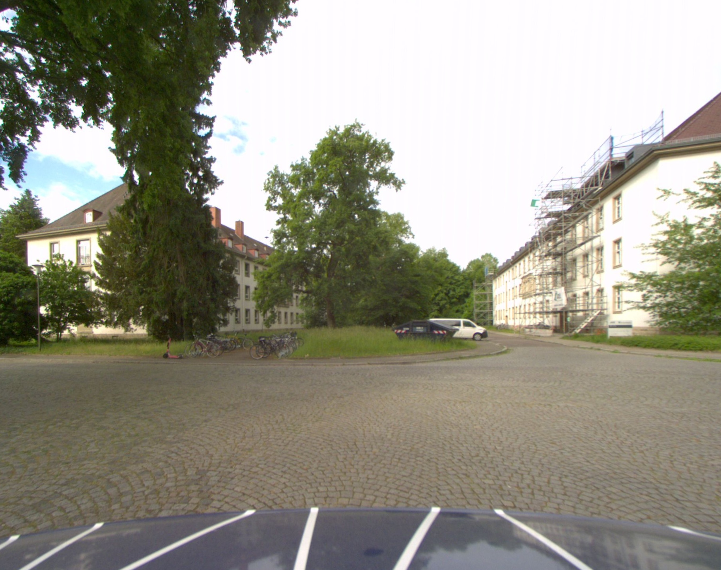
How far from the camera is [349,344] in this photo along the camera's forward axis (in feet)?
57.7

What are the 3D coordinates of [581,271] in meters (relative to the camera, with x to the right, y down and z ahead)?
(20.76, -0.99, 38.06)

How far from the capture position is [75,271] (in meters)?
24.8

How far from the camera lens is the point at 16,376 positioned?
1126 centimetres

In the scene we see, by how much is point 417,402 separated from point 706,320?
2083 cm

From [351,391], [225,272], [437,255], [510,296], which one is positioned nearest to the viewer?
[351,391]

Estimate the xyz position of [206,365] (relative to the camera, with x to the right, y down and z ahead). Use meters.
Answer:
(-6.95, 3.53, 14.95)

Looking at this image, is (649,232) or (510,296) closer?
(649,232)

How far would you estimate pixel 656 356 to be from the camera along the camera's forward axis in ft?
59.4

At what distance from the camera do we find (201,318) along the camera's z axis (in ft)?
90.0

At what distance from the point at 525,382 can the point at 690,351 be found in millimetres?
14092

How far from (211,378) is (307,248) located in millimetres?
25090

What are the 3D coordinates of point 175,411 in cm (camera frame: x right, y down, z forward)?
(-367, 247, 642)

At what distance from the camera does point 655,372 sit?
1144cm

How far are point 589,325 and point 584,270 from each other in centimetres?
529

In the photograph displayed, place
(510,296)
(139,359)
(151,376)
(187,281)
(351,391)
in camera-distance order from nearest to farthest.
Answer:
(351,391)
(151,376)
(139,359)
(187,281)
(510,296)

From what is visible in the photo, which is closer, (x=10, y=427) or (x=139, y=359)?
(x=10, y=427)

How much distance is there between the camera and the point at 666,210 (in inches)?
1011

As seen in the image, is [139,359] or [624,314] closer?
[139,359]

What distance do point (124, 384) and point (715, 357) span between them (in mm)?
22698

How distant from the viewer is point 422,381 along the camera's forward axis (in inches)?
385

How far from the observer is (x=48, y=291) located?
70.7 feet

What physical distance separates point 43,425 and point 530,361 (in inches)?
617
